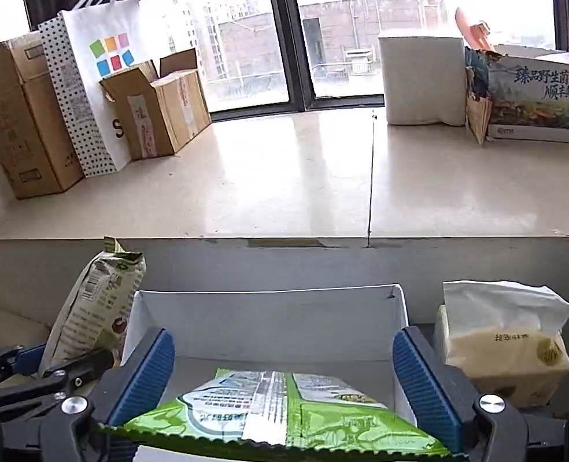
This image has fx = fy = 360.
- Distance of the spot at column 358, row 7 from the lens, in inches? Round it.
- Around 28 inches
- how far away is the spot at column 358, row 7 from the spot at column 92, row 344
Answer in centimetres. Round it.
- Around 85 centimetres
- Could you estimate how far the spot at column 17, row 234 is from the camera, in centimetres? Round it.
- Around 58 centimetres
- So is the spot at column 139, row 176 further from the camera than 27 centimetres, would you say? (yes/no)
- Yes
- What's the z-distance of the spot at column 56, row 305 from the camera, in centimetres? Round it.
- Around 64 centimetres
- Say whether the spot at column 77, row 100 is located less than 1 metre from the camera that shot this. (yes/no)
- Yes
